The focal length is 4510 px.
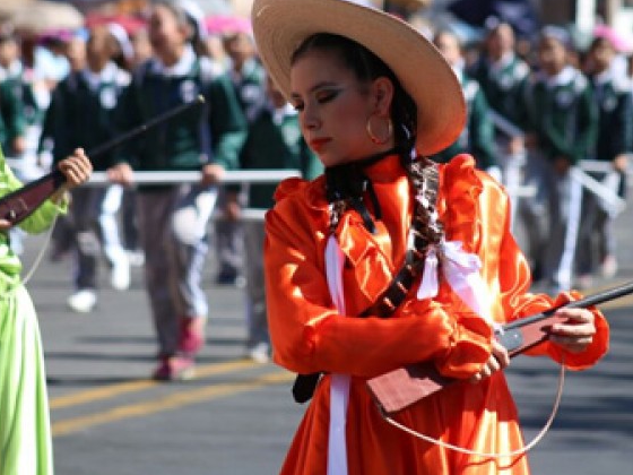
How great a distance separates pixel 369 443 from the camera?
32.0ft

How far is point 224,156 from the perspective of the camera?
2511cm

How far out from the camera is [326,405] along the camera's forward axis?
9.85 meters

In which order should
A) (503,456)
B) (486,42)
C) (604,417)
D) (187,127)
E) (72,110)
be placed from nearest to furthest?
(503,456) → (604,417) → (187,127) → (72,110) → (486,42)

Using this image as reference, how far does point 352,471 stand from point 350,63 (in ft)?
3.09

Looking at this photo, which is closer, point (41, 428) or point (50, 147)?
point (41, 428)

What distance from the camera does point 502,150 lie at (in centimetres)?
3646

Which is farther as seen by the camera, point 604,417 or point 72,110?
point 72,110

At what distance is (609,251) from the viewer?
3749 cm

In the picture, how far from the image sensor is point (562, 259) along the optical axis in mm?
34403

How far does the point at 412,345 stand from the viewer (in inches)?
372

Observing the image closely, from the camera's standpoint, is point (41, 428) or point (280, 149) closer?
point (41, 428)

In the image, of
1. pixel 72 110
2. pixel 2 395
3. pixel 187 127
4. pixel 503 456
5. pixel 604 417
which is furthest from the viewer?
pixel 72 110

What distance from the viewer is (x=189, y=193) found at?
2500 centimetres

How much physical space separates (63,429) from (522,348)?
431 inches

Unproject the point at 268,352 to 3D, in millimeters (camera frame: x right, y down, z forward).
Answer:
(-275, 658, 25862)

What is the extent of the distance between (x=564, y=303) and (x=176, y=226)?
14961mm

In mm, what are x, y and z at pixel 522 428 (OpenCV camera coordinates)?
(933, 861, 20391)

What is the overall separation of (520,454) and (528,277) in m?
0.71

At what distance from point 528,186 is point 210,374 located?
11.6 meters

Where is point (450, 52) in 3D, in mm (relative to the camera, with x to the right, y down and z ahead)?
(912, -1258, 30683)

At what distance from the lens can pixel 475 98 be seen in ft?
104

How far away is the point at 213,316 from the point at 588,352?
20633 millimetres
